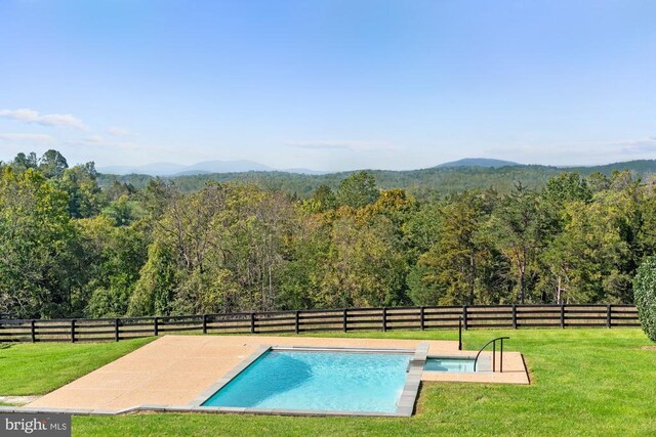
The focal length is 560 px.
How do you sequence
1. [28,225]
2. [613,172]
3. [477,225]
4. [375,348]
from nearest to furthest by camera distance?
[375,348] < [28,225] < [477,225] < [613,172]

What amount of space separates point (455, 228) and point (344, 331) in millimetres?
24722

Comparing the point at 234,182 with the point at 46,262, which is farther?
the point at 234,182

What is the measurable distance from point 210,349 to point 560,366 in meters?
9.88

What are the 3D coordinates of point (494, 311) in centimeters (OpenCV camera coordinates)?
(563, 315, 1886)

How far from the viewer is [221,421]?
34.7 ft

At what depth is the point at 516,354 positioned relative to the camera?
15172mm

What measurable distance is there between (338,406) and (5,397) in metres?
7.45

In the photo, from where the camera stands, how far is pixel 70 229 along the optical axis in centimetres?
3556

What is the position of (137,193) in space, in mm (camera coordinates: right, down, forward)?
(-16633, -2152, 48781)

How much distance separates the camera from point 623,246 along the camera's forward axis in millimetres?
35000

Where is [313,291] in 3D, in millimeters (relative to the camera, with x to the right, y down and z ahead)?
(-1040, 5094, 39031)

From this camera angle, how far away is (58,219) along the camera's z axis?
114 feet

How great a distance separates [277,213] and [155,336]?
68.5 feet

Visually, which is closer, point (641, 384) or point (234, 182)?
point (641, 384)

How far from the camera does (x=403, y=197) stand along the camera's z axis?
6500 cm

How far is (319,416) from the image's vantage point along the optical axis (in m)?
11.0

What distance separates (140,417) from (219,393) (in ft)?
7.63

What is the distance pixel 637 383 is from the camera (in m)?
12.1

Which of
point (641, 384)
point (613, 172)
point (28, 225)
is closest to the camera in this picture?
point (641, 384)

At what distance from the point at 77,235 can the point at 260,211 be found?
12947mm

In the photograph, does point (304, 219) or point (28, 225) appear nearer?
point (28, 225)

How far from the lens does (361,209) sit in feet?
190
